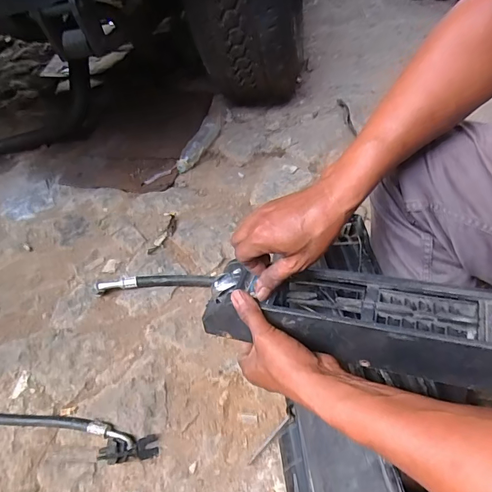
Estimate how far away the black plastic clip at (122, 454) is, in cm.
68.4
